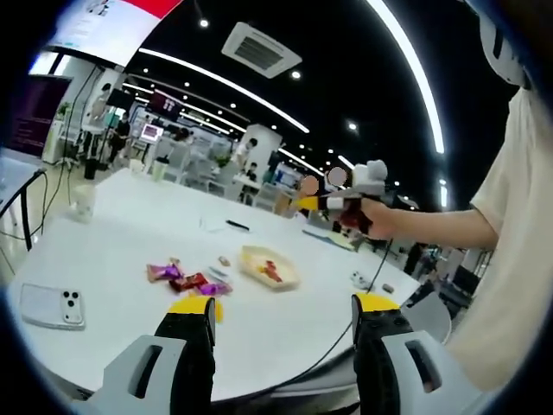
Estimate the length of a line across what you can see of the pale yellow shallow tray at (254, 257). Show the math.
Actual size ≈ 20.5 cm
Opposite edges: (241, 252), (298, 283)
Size in pixels = √((298 − 241)² + (283 − 252)²) = 65 px
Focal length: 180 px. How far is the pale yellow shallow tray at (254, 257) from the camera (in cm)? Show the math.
Distance = focal length × actual size ÷ size in pixels = 180 × 20.5 ÷ 65 = 56.8 cm
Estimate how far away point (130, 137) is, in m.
3.14
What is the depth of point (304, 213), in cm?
191.6
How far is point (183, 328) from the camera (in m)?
0.07
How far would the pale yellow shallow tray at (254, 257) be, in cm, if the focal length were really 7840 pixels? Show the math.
Distance = focal length × actual size ÷ size in pixels = 7840 × 20.5 ÷ 65 = 2472.6 cm
